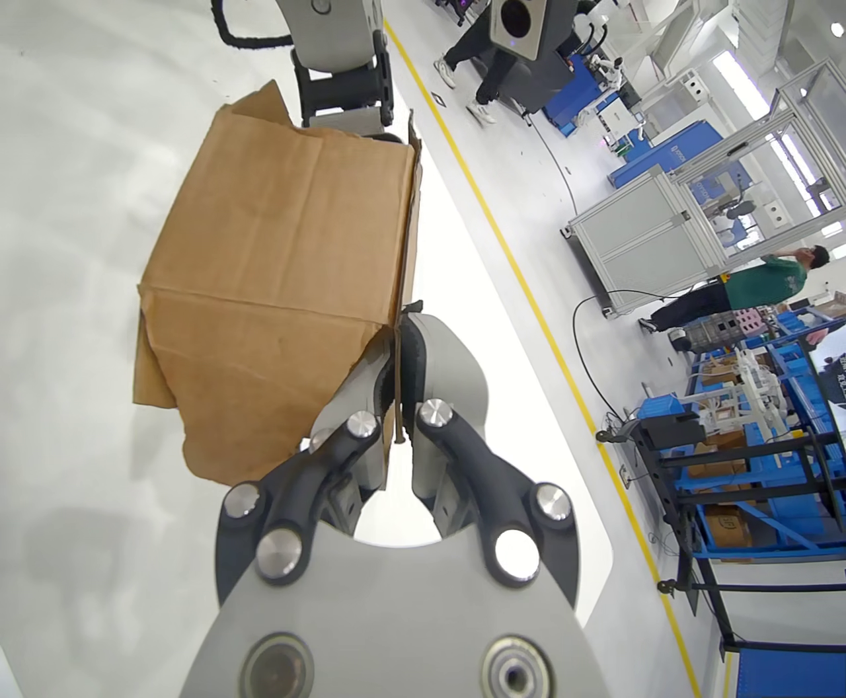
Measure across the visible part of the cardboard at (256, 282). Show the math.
True size ≈ 7.9 cm
Endpoints: (158, 240), (375, 334)
Apparent size = √((375 - 158)² + (334 - 240)²) = 236 px
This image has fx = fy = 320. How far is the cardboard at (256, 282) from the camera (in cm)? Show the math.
Depth = focal length × true size / apparent size = 320 × 7.9 / 236 = 10.7 cm
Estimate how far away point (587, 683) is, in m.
0.041
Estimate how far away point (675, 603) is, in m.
1.867
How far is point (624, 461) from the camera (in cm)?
208.5
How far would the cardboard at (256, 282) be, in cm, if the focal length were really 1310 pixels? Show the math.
Depth = focal length × true size / apparent size = 1310 × 7.9 / 236 = 43.9 cm
